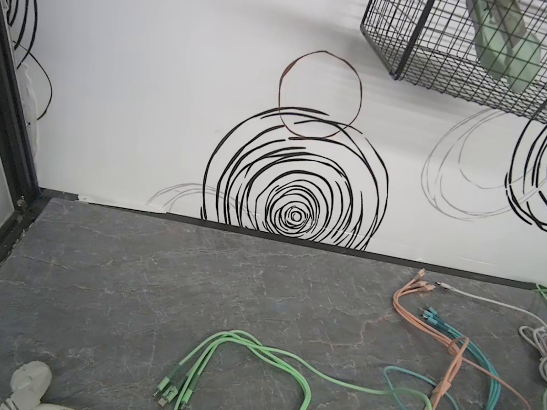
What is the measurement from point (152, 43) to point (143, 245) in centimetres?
25.5

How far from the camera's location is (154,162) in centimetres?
56.0

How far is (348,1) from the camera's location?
0.45 metres

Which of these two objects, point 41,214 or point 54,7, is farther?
point 41,214

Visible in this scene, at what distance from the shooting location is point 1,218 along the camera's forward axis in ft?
1.67

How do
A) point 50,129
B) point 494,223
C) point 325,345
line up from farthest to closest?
point 494,223 → point 50,129 → point 325,345

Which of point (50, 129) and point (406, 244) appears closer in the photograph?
point (50, 129)

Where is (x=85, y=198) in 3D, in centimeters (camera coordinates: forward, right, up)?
(57.1, -31.0, 0.7)

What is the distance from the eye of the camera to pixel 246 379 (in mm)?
384

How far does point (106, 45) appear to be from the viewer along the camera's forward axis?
18.77 inches

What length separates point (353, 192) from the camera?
0.60 meters

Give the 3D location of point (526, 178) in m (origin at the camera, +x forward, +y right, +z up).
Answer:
(0.595, 0.411, 0.037)

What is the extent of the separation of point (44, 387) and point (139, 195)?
12.99 inches

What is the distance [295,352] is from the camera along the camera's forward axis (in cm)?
42.7

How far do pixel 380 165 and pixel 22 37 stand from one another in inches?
20.95

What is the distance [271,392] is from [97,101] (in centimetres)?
44.0

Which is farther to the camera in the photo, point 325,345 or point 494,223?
point 494,223

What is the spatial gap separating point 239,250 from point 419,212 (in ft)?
1.06

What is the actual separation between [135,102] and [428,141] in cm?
44.1

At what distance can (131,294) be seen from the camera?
0.43m

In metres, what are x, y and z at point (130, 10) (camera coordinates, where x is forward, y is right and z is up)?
(0.456, -0.180, 0.226)

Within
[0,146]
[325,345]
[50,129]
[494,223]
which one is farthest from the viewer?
[494,223]

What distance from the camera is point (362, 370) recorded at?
43.3cm
